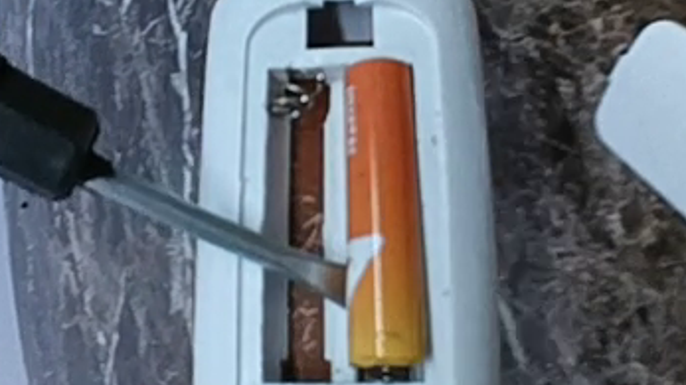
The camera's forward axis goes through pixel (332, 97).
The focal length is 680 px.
What is the position of the orange battery in metres, measured from the camera along the axes x right, y up, z backward? Answer: 0.007, -0.012, -0.089
